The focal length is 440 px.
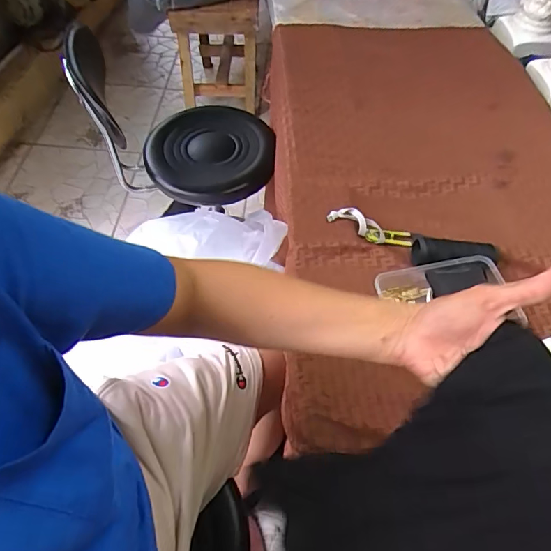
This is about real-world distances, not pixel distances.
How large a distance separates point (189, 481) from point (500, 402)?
38.0cm

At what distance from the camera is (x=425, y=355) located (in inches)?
14.40

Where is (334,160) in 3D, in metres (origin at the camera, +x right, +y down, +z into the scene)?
(0.099, -0.193, 0.742)

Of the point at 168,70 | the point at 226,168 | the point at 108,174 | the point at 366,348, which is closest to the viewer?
the point at 366,348

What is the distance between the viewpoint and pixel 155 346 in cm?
81.7

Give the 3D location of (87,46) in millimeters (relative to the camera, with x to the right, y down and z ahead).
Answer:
(-403, -491, 944)

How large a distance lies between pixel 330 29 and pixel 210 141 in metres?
0.382

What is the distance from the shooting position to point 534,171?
2.418ft

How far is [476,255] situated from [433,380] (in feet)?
1.009

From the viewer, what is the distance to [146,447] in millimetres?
523

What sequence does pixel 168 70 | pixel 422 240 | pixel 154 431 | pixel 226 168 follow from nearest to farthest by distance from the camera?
pixel 154 431
pixel 422 240
pixel 226 168
pixel 168 70

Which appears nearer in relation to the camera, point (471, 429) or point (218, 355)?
point (471, 429)

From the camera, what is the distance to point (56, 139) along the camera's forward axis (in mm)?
1742

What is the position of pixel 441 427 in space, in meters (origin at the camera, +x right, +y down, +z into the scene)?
(0.136, 0.124, 0.360)

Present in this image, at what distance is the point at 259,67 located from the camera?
216.1 centimetres

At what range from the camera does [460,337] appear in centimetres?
36.0

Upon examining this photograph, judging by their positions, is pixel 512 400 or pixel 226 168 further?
pixel 226 168

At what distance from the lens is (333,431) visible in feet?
1.678

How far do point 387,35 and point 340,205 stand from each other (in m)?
0.538

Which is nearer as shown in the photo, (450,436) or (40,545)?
(40,545)

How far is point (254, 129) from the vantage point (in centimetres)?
110.5

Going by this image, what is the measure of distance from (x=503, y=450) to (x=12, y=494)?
0.337 m

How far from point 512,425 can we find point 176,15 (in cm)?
157.3
